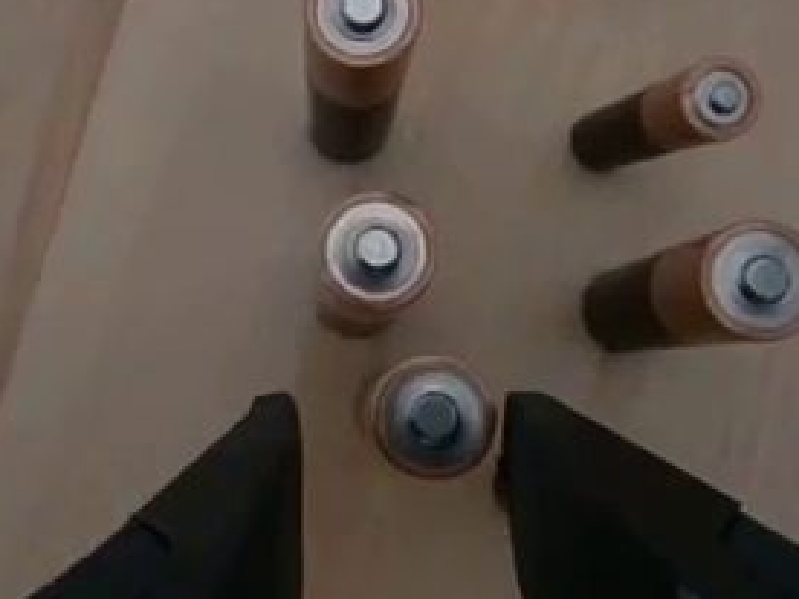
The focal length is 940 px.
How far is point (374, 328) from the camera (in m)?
0.149
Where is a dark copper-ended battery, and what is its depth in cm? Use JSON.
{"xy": [363, 13], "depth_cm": 10.9}
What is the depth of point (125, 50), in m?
0.161
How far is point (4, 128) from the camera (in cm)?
16.0
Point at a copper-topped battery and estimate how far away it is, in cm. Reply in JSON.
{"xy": [374, 235], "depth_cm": 10.5}
